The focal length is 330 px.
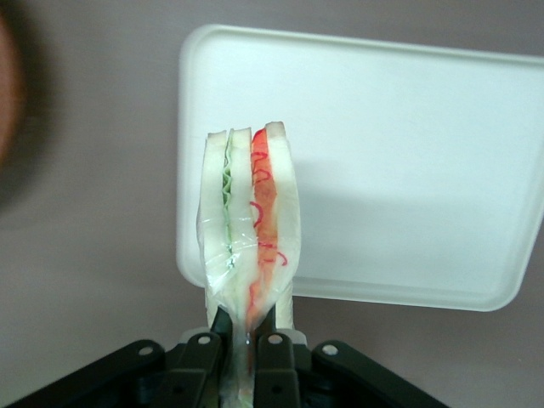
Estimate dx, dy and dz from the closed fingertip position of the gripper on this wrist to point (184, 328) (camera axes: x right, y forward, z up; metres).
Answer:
(-0.095, 0.231, -0.092)

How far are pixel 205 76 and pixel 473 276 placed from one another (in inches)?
14.17

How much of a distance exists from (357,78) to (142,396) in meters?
0.306

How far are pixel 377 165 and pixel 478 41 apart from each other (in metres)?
0.145

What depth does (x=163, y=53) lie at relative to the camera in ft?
1.031

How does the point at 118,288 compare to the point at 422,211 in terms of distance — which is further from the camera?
the point at 118,288

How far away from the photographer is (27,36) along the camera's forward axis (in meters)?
0.308

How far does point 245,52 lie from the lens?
0.310m

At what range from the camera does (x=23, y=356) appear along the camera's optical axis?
0.407 m

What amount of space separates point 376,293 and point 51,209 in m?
0.373

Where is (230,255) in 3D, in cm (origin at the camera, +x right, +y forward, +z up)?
(-1.8, 13.6, -1.9)

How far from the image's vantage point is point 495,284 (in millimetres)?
373

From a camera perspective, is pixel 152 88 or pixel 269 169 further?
pixel 152 88

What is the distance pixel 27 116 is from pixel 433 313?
48.5cm

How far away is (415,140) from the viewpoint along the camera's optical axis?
33.1 cm

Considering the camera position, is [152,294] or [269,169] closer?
[269,169]

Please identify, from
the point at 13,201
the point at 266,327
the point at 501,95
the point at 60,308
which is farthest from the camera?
the point at 60,308

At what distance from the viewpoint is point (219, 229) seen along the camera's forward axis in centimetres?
13.9

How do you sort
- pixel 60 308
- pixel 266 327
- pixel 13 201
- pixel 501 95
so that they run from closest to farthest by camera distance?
pixel 266 327
pixel 501 95
pixel 13 201
pixel 60 308

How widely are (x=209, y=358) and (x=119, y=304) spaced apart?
330 millimetres

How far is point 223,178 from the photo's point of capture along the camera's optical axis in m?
0.147

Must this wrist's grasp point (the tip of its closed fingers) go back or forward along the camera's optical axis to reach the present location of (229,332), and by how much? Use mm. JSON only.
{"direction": "back", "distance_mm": 35}

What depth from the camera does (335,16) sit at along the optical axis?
30.4cm

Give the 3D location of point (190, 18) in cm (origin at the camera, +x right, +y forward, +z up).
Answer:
(-7.8, 30.6, 17.8)

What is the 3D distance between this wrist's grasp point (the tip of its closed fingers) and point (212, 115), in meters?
0.223

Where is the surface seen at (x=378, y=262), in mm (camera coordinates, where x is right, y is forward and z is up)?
(116, 366, -60)

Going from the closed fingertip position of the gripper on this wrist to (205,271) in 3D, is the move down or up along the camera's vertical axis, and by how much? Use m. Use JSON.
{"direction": "up", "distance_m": 0.026}
